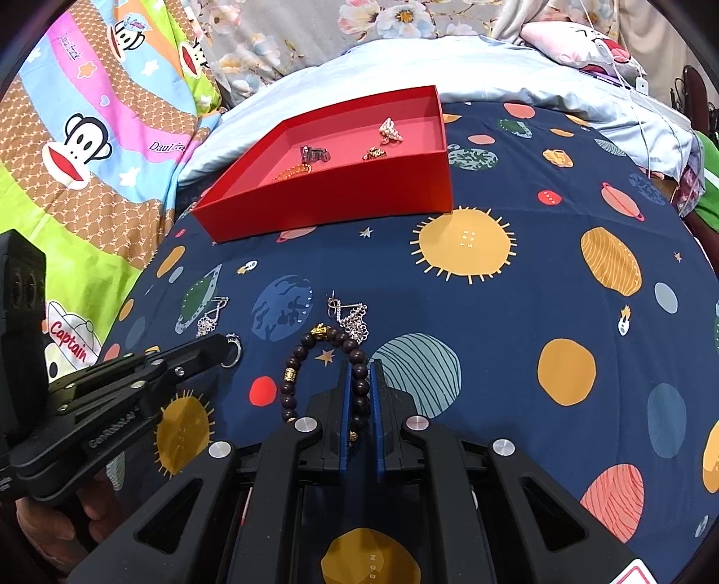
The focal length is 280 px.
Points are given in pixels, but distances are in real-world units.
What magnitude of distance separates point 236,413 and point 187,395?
5.3 cm

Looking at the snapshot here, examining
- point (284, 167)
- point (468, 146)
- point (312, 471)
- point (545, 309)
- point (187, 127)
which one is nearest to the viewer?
point (312, 471)

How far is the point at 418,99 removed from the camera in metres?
0.30

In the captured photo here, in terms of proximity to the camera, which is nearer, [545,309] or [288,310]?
[545,309]

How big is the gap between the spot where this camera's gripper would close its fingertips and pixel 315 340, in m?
0.04

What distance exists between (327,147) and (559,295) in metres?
0.33

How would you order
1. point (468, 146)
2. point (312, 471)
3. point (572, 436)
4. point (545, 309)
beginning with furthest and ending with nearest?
point (468, 146), point (545, 309), point (572, 436), point (312, 471)

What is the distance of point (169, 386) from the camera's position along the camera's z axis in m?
0.10

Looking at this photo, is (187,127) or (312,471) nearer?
(312,471)

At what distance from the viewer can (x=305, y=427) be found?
2.85 inches

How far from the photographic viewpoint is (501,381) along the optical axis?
0.12 m

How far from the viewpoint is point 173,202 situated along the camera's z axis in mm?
432

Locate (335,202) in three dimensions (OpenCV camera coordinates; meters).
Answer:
(-0.019, -0.075, 0.201)

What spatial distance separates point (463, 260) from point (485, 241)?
0.072ft

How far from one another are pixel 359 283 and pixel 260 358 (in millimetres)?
80

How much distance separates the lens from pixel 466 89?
30.3 centimetres

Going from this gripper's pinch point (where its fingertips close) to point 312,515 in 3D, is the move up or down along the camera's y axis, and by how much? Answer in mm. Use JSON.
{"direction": "down", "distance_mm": 66}

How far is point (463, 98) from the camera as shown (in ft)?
1.01

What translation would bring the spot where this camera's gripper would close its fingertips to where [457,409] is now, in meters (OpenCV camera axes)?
(0.044, 0.013, -0.012)

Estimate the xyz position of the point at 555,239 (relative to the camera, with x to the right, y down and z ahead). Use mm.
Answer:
(131, -43, 151)

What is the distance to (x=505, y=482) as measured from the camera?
0.05m

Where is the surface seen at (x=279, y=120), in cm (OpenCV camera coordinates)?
(-14.9, -33.3, 41.4)

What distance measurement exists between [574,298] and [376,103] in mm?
350

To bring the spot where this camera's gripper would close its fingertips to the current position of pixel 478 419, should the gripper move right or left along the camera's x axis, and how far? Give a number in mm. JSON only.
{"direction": "right", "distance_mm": 52}

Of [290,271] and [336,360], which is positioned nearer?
[336,360]

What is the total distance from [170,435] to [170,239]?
0.32m

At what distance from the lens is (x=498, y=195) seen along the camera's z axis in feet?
0.62
